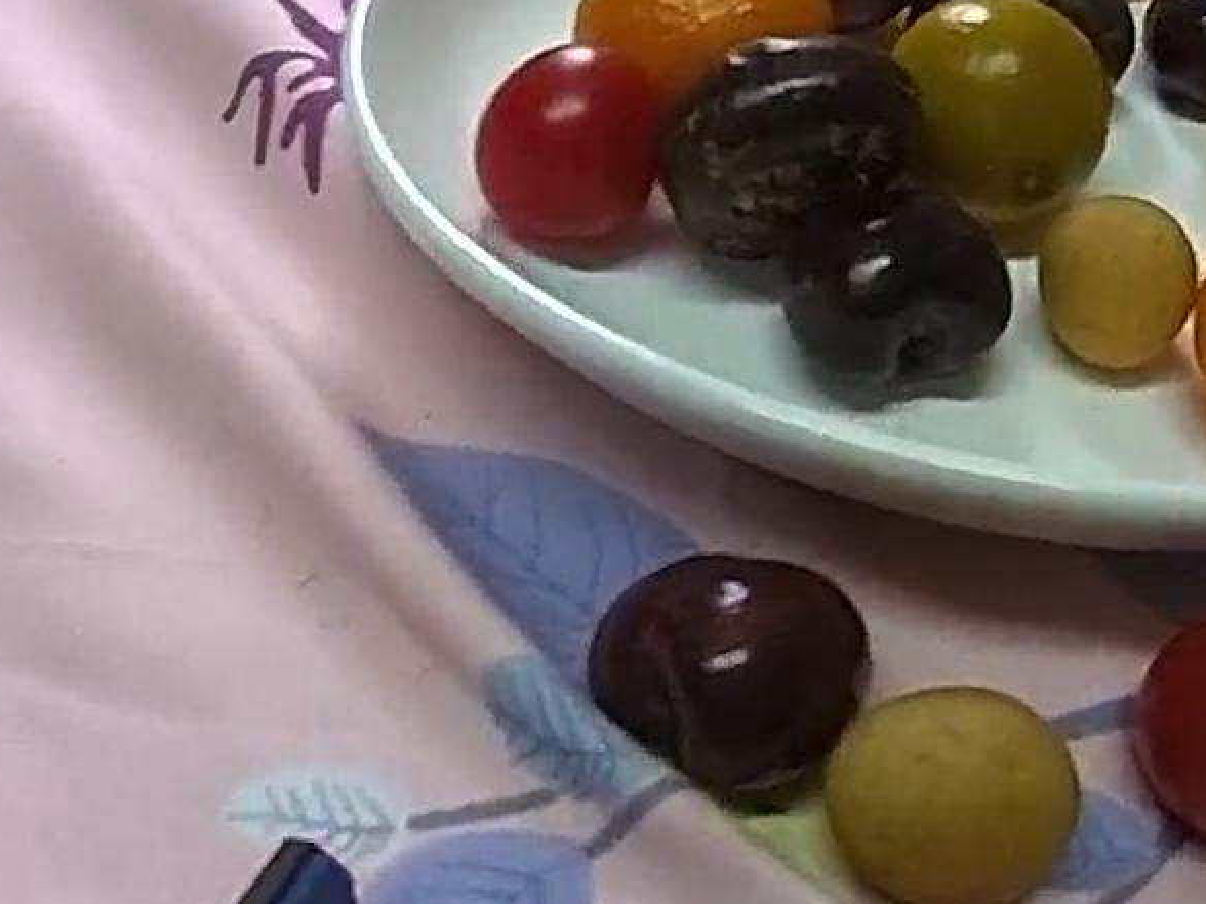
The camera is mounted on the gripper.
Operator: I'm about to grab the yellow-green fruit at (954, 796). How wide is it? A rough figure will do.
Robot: Approx. 3 centimeters.
